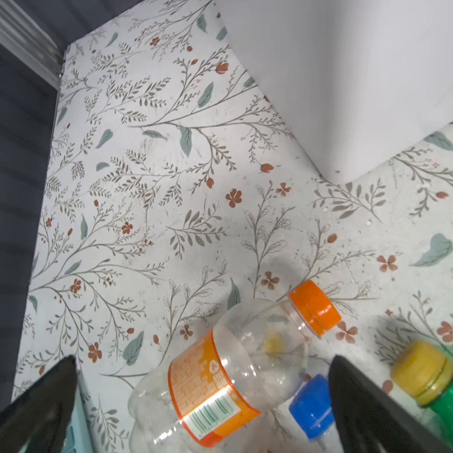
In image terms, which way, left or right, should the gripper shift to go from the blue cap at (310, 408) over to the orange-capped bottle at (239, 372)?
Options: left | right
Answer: left
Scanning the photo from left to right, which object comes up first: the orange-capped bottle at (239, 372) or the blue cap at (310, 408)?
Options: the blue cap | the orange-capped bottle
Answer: the orange-capped bottle
